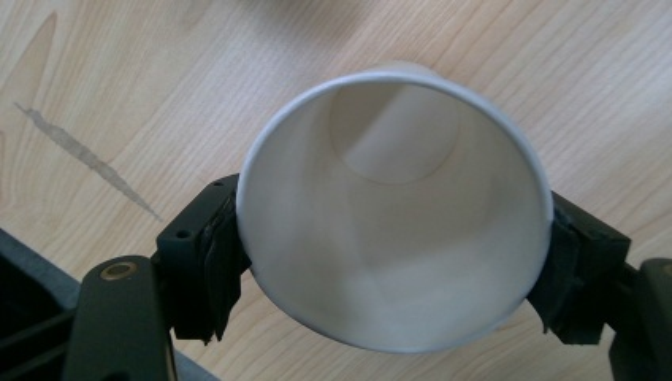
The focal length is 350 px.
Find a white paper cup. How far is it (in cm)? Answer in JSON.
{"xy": [395, 205], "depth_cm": 15.1}
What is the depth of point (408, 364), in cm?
20.2
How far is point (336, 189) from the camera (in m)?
0.148
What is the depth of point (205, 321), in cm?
7.3
